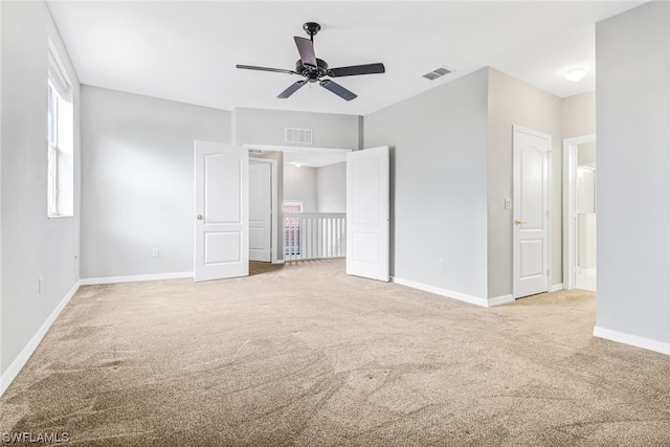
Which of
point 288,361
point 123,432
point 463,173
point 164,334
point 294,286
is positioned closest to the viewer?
point 123,432

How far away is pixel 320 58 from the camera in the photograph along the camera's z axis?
3.79 m

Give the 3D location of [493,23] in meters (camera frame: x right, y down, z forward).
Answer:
(1.39, -1.75, 3.07)

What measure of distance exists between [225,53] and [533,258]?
14.3 ft

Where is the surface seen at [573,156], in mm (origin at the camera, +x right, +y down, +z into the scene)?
(3268, -919, 4801)

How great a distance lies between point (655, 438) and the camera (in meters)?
1.58

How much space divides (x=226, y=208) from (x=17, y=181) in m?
3.26

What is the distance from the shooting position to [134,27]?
3193 mm

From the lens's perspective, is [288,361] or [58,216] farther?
[58,216]

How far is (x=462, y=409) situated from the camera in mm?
1782

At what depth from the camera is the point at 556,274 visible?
478 cm

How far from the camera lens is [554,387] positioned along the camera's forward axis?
2.03 m

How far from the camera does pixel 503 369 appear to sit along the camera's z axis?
227cm

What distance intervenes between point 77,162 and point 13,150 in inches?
109

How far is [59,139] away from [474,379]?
192 inches

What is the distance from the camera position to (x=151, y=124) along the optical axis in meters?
5.19

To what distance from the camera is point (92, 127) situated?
4832mm

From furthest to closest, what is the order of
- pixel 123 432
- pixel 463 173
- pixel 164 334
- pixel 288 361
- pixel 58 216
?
pixel 463 173, pixel 58 216, pixel 164 334, pixel 288 361, pixel 123 432

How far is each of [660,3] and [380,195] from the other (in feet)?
11.3

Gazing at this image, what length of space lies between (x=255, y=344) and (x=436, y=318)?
1742 mm

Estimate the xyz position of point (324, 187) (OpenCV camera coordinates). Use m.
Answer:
(-0.36, -1.17, 11.48)

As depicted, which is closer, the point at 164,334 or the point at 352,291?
the point at 164,334

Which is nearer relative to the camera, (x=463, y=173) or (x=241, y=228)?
(x=463, y=173)
